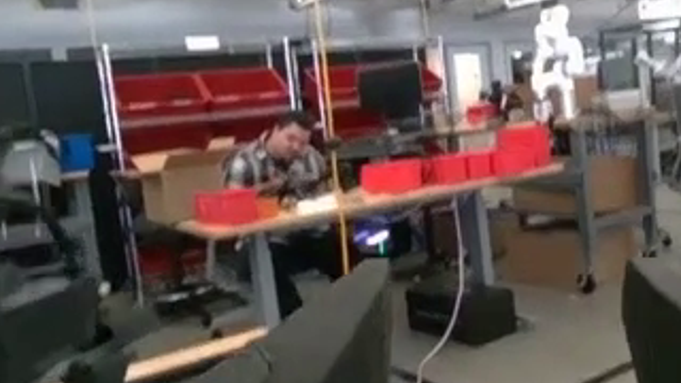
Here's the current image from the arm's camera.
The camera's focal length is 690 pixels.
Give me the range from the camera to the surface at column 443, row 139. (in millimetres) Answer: 3826
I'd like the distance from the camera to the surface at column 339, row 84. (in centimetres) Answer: 410.6
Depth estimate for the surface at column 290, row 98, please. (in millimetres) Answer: 4048
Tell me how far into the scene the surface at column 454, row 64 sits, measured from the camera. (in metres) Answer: 4.602
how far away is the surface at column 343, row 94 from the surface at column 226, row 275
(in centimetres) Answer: 123.0
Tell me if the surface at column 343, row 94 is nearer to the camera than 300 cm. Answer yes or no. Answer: No.
